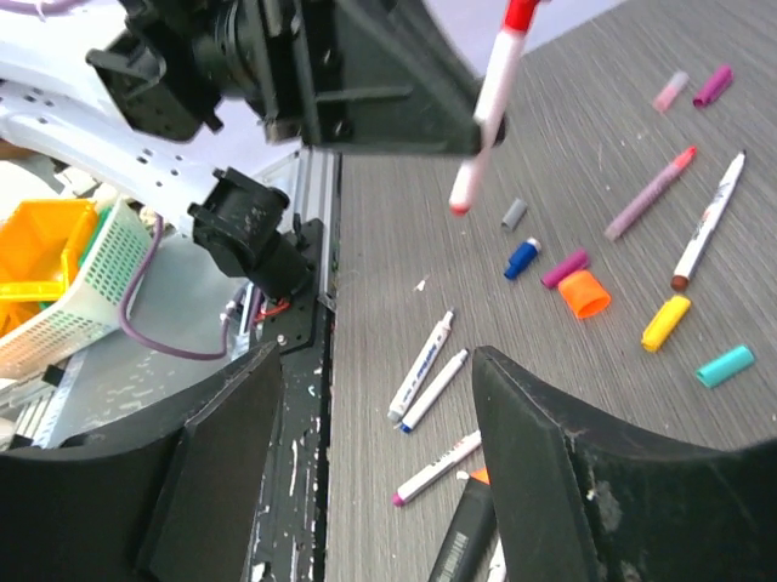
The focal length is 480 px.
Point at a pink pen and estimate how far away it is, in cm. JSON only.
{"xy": [675, 169], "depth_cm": 38.5}
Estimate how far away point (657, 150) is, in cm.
41.5
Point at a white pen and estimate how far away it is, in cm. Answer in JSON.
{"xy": [421, 364], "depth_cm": 40.1}
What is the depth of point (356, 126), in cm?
21.2
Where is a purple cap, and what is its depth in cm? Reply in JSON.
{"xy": [576, 261], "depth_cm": 38.1}
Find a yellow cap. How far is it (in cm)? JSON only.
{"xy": [675, 308], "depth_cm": 31.8}
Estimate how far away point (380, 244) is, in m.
0.54
